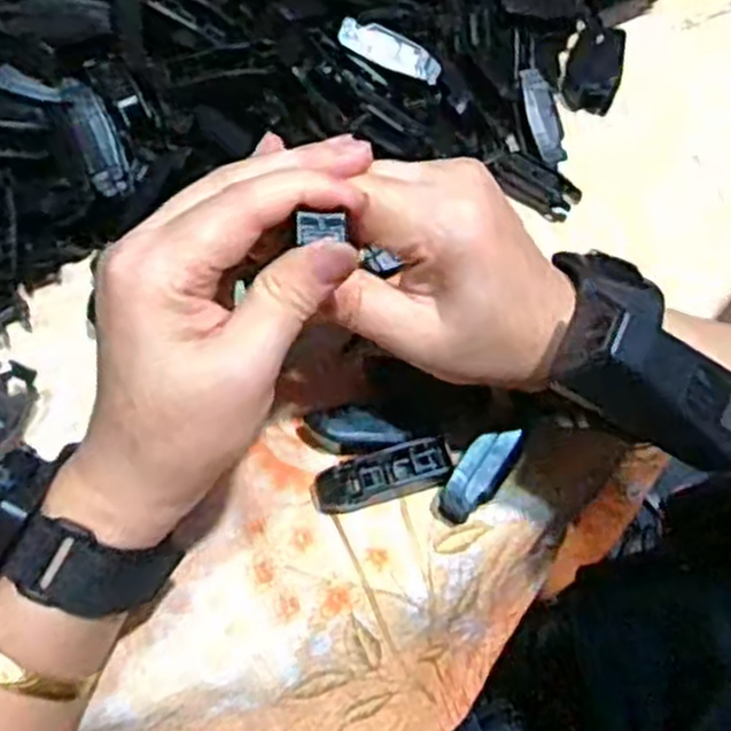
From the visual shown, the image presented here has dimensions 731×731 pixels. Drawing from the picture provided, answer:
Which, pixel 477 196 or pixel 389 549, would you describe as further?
pixel 389 549

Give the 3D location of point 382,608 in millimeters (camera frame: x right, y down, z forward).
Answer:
(7, 96, 345)

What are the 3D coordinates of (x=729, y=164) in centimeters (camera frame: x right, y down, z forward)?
(18.5, -10.2, 43.7)

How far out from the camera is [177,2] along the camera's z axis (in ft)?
1.246

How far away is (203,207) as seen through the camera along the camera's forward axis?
0.847 feet

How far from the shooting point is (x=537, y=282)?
0.968 ft

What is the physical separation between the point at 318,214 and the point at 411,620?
6.89 inches

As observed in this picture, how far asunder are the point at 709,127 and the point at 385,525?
0.896 feet

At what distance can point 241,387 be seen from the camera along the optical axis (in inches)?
10.22

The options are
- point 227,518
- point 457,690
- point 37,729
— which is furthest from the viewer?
point 457,690

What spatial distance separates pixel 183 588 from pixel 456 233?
0.588 ft

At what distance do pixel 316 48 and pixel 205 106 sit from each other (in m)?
0.056

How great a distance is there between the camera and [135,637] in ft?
1.103

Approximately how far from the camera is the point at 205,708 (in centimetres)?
33.7

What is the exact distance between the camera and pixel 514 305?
0.936ft

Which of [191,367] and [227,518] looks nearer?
[191,367]

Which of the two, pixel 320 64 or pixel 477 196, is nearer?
pixel 477 196

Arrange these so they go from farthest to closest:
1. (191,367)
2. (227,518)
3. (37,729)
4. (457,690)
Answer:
(457,690) → (227,518) → (37,729) → (191,367)

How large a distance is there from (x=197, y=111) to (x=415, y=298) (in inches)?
6.32

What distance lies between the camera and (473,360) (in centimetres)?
29.0

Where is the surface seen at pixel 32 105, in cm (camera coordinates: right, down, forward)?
(-14.7, -11.5, 38.7)

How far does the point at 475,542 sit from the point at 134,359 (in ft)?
0.544

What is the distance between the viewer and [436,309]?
290 millimetres
